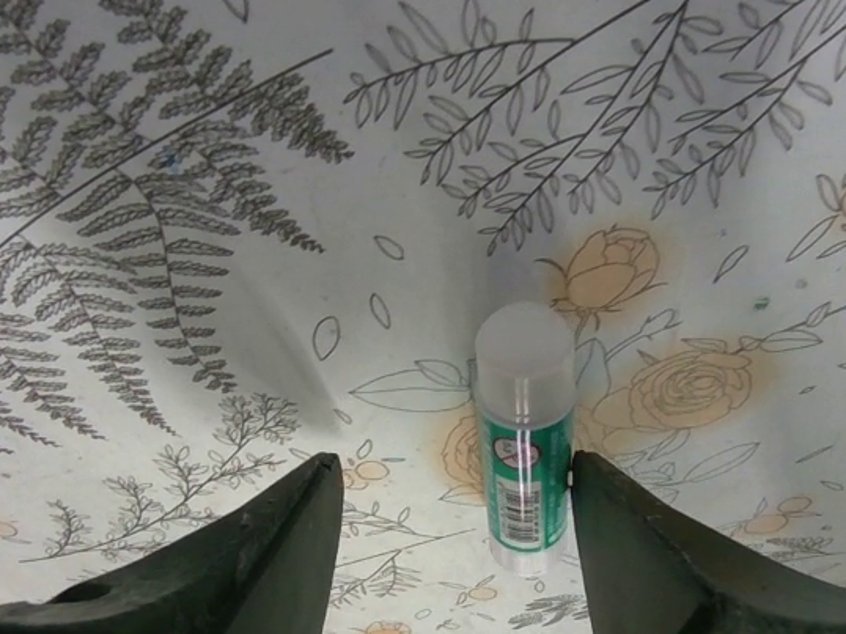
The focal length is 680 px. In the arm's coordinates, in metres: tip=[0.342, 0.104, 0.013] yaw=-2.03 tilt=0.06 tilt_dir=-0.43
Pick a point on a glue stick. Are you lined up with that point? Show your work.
Glue stick: pixel (524, 339)
Where the gripper would land: (456, 429)
Error right in the image ≈ 0.012 m
Error up in the image ≈ 0.038 m
Image right, in the arm's axes = (cos(yaw), sin(yaw)) = (cos(-2.03), sin(-2.03)) = (-0.443, -0.896)
Image up, in the arm's axes = (-sin(yaw), cos(yaw)) = (0.896, -0.443)
Move = error right × image right + error up × image up = 0.012 × (-0.443, -0.896) + 0.038 × (0.896, -0.443) = (0.029, -0.028) m
New position = tip + move = (0.342, 0.104) + (0.029, -0.028) = (0.371, 0.076) m
Length of the move = √(0.029² + (-0.028)²) = 0.040 m
Lined up (within 0.02 m)? 0.040 ≥ 0.02, so no
